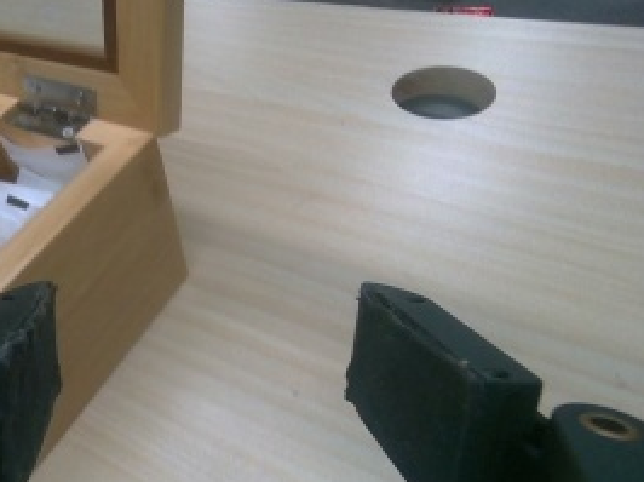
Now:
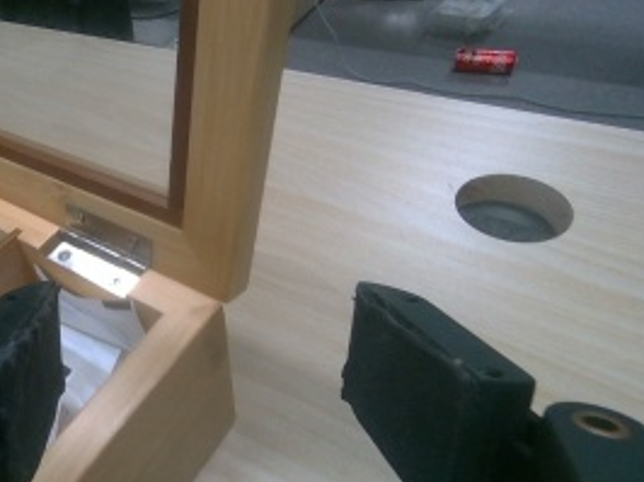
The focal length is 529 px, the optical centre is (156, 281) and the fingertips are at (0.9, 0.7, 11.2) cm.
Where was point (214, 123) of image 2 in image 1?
out of view
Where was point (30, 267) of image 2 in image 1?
out of view
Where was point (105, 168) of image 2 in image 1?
[53, 38]
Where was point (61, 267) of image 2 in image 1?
[20, 130]
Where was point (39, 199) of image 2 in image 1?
[0, 78]
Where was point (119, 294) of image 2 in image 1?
[69, 138]
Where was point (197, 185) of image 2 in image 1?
[125, 29]
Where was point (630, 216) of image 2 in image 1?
[545, 91]
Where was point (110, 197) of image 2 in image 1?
[57, 59]
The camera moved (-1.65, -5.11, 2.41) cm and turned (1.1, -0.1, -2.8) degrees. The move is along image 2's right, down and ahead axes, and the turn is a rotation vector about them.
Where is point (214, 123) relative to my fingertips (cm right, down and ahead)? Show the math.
Same point in image 1: out of view, so can't triangulate
Depth by eye ≈ 13.0 cm
Right of the camera = (x - centre x) · depth / focal length = (214 - 156) · 13.0 / 529 = 1.4 cm
Down from the camera = (y - centre y) · depth / focal length = (123 - 281) · 13.0 / 529 = -3.9 cm
From the fingertips = (right, down, depth) - fingertips = (1.4, -3.9, 13.0) - (0.9, 0.7, 11.2) = (0.5, -4.6, 1.8) cm
Between the fingers? no
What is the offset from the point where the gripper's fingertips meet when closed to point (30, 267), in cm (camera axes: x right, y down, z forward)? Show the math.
Same point in image 1: out of view, so can't triangulate
Depth by eye ≈ 19.0 cm
Right of the camera = (x - centre x) · depth / focal length = (30 - 156) · 19.0 / 529 = -4.5 cm
Down from the camera = (y - centre y) · depth / focal length = (267 - 281) · 19.0 / 529 = -0.5 cm
From the fingertips = (right, down, depth) - fingertips = (-4.5, -0.5, 19.0) - (0.9, 0.7, 11.2) = (-5.4, -1.2, 7.8) cm
Between the fingers? no
